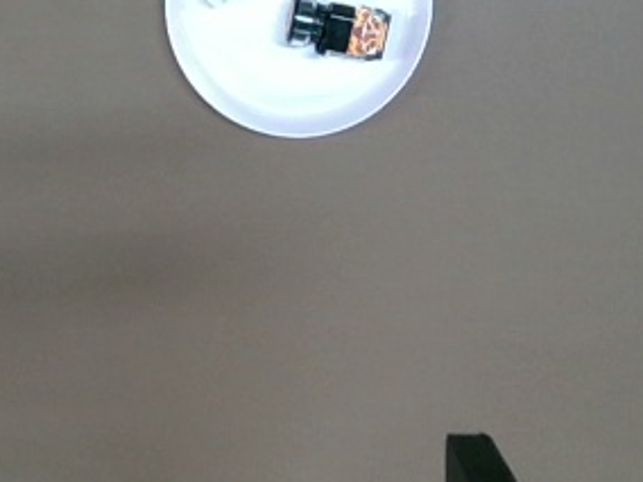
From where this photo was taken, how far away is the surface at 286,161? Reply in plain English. About 638 mm.
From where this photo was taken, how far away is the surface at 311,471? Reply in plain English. About 702 mm.
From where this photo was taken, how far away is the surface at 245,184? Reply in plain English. About 640 mm.
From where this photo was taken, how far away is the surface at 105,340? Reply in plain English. About 665 mm.
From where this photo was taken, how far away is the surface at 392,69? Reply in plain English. About 615 mm.
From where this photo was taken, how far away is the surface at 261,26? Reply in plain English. About 608 mm.
